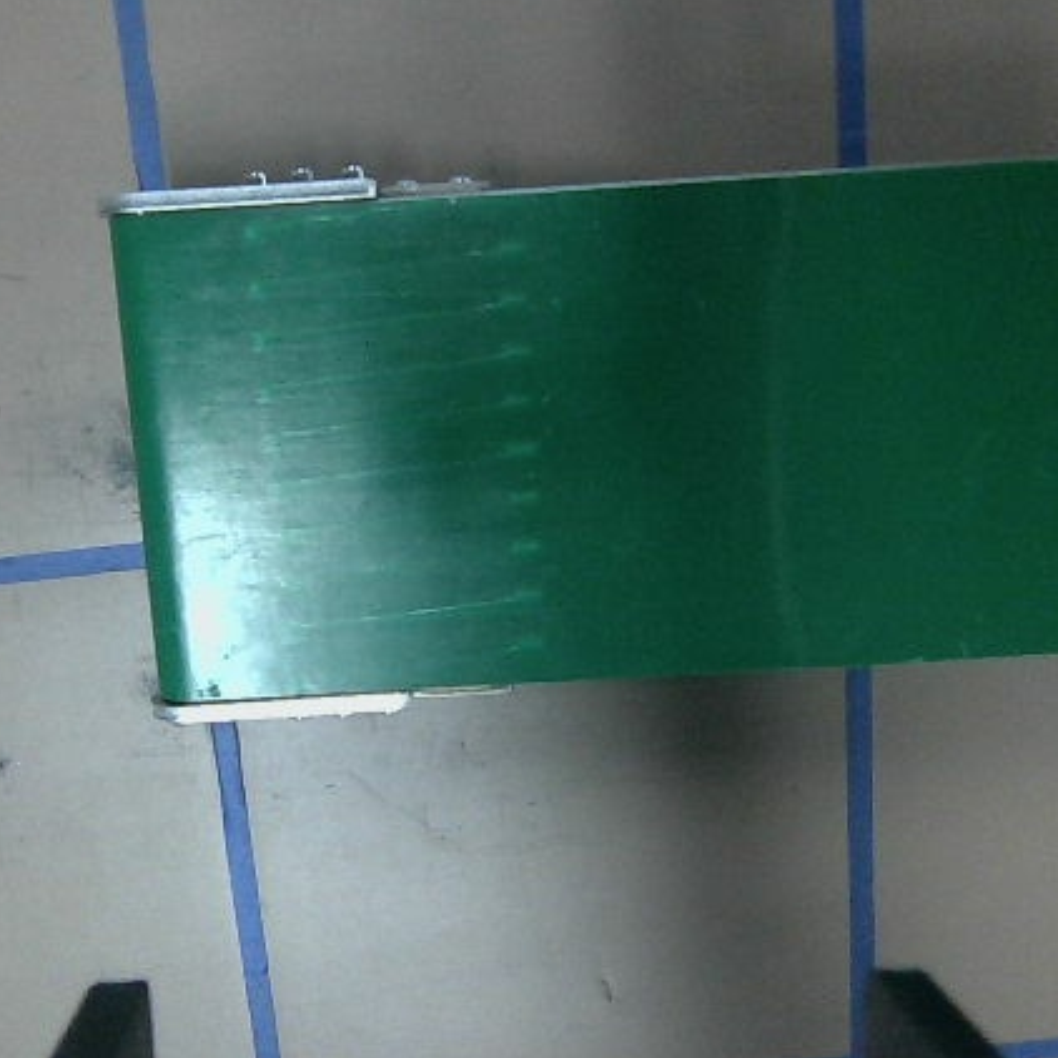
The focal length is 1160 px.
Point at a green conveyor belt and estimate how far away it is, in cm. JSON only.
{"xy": [871, 417], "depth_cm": 35.2}
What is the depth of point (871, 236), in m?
0.344
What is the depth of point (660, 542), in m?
0.358
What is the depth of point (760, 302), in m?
0.347
